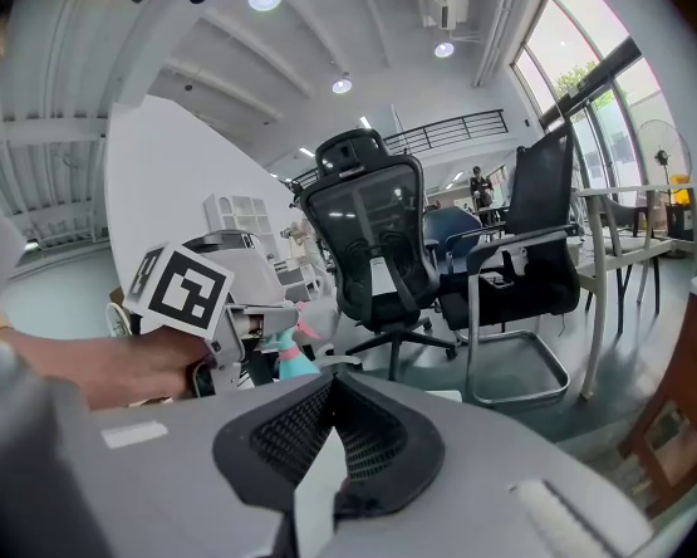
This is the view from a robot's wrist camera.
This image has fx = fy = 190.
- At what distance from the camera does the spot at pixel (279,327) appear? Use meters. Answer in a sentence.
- Measured from the camera, the spot at pixel (279,327) is 0.22 meters away.
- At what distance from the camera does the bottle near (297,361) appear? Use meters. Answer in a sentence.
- Measured from the camera, the bottle near (297,361) is 0.26 meters away.
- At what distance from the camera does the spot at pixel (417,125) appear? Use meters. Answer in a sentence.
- Measured from the camera, the spot at pixel (417,125) is 4.19 meters away.
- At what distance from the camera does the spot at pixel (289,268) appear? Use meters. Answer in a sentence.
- Measured from the camera, the spot at pixel (289,268) is 2.59 meters away.
